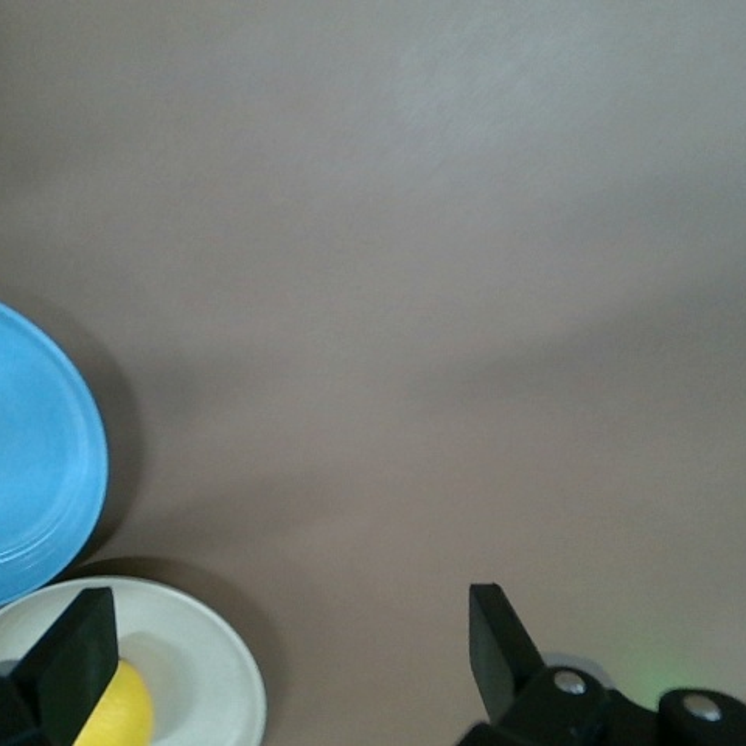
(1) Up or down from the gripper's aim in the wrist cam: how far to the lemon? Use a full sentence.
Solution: In the gripper's frame, the lemon sits relative to its pointing line, up or down, at 17.3 cm down.
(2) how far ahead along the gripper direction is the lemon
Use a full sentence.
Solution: For the fingertips to be even with the lemon, the arm must advance 18.1 cm.
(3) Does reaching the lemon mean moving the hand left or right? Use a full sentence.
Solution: Measured against the claw, the lemon lies left.
